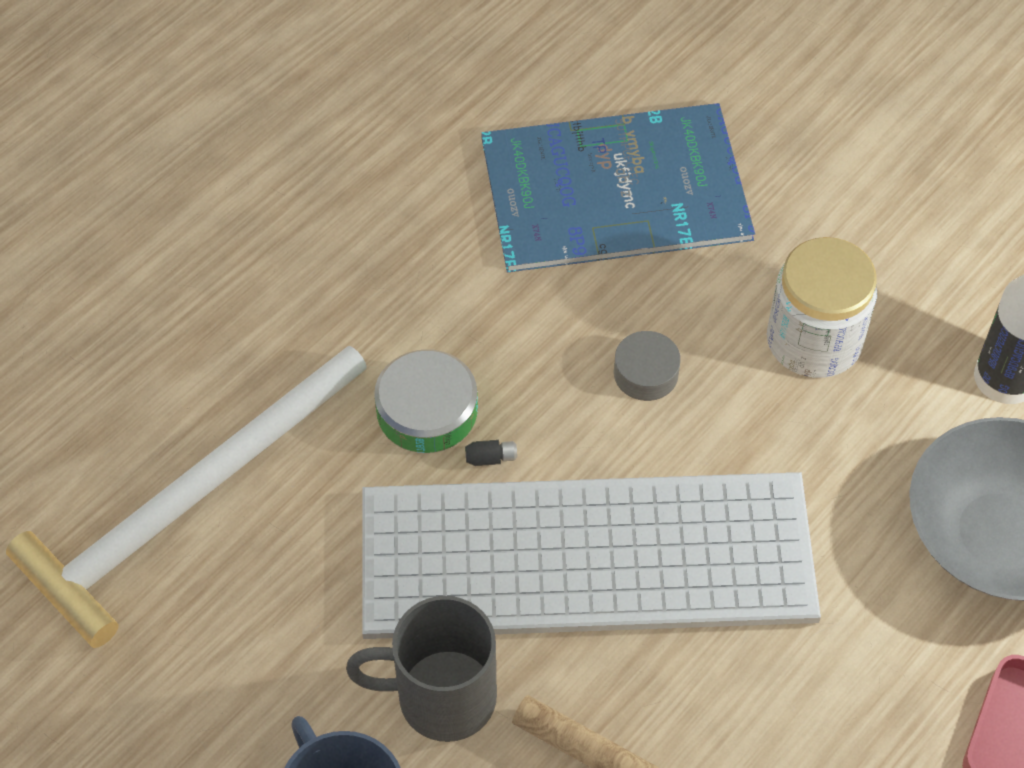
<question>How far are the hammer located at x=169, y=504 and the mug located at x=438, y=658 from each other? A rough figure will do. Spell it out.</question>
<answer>Twenty-five centimetres.</answer>
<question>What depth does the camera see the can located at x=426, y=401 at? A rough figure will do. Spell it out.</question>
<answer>One hundred fifty-nine centimetres.</answer>
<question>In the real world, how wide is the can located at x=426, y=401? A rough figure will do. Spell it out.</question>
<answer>Eight centimetres.</answer>
